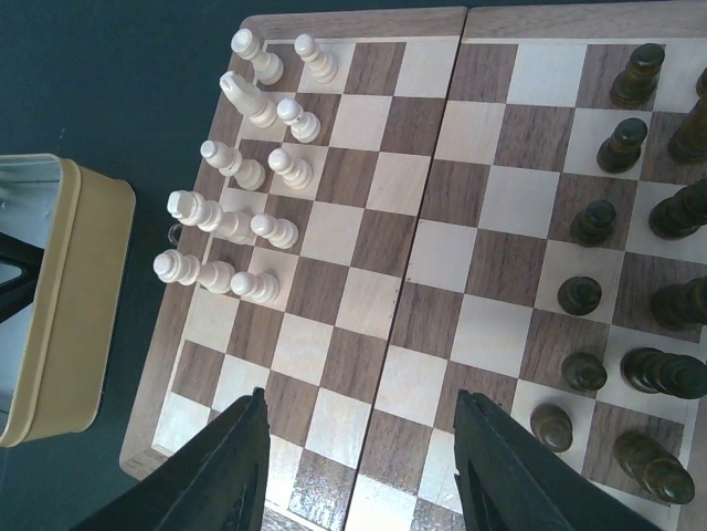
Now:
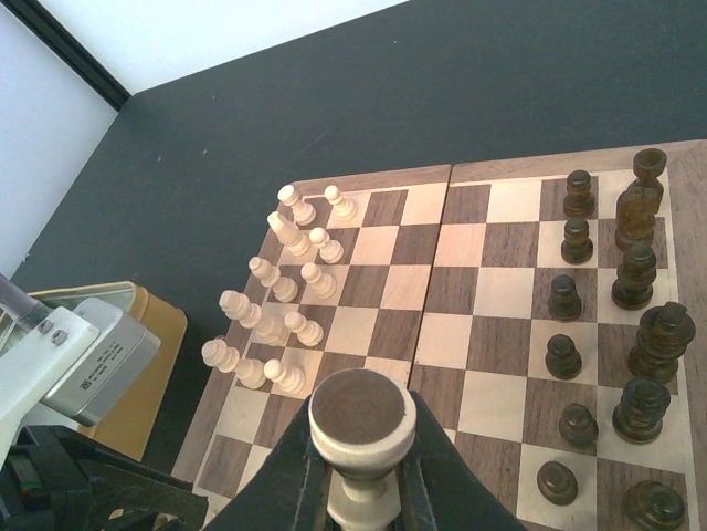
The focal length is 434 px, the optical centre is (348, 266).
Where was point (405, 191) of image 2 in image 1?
[402, 45]
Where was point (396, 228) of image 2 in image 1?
[388, 100]
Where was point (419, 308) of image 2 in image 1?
[413, 212]
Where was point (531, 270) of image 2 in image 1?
[556, 175]
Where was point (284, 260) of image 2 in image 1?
[246, 133]
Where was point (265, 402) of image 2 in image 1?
[235, 309]
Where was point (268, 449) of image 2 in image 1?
[243, 361]
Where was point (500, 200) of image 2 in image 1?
[528, 71]
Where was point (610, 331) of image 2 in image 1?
[638, 263]
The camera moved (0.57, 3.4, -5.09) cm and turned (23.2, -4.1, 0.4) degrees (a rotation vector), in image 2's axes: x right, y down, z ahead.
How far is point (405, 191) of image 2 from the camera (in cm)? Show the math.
Match in image 1: (402, 45)
Lens distortion: small
Corrected for the turn = (402, 45) rotated by (-23.2, 4.1, -0.4) degrees = (426, 236)
Disparity in y = 236 - 191 = 45 px
Pixels from centre = 236 - 266 = -30 px
Depth = (focal length * move down - pixels from centre * move ahead) / disparity = (434 * 3.4 - (-30) * (-5.09)) / 45 = (1475.6 - 152.7) / 45 = 1322.9 / 45 = 29.4 cm
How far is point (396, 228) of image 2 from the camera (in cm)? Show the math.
Match in image 1: (388, 100)
Lens distortion: small
Corrected for the turn = (388, 100) rotated by (-23.2, 4.1, -0.4) degrees = (416, 282)
Disparity in y = 282 - 228 = 54 px
Pixels from centre = 282 - 266 = 16 px
Depth = (focal length * move down - pixels from centre * move ahead) / disparity = (434 * 3.4 - 16 * (-5.09)) / 54 = (1475.6 - (-81.44)) / 54 = 1557.04 / 54 = 28.8 cm
